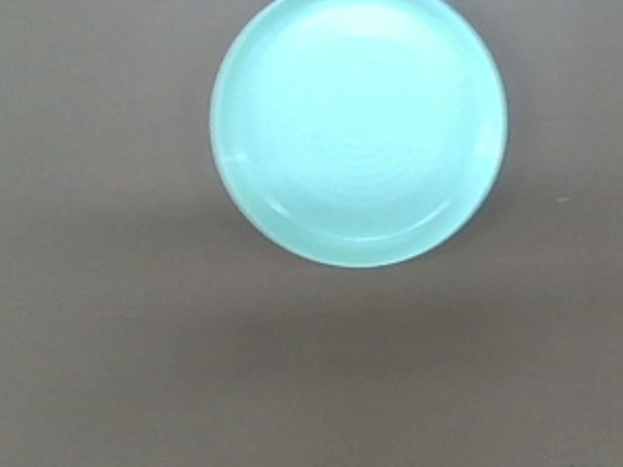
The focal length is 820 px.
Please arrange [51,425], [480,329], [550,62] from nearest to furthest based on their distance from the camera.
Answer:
[550,62] < [480,329] < [51,425]

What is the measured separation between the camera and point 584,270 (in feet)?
1.77

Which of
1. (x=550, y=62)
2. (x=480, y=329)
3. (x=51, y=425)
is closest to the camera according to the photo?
(x=550, y=62)

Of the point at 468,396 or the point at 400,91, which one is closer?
the point at 400,91

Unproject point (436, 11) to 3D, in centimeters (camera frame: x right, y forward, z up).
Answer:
(7.9, 50.0, 13.9)

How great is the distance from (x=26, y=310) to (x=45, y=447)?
0.10 meters

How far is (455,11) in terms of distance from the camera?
50.8 cm

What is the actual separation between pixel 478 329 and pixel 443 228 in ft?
0.26

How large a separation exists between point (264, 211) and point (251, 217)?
10 mm

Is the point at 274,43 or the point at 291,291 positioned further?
the point at 291,291

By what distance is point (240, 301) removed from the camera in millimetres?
559

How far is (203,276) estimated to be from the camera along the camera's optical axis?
1.828ft

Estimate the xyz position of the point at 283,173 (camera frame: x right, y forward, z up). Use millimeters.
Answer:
(-18, 534, 40)

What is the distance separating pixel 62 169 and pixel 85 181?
17mm

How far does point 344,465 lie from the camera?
58.0 cm

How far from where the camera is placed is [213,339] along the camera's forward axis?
0.57m

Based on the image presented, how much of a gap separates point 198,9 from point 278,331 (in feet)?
0.72

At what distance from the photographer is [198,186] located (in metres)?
0.54

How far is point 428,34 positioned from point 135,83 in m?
0.19

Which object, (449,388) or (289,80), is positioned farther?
(449,388)

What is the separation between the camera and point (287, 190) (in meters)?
0.54

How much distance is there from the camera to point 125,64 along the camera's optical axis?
1.736 feet

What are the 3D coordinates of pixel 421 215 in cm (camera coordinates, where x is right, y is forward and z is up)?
(7.3, 53.3, 1.2)
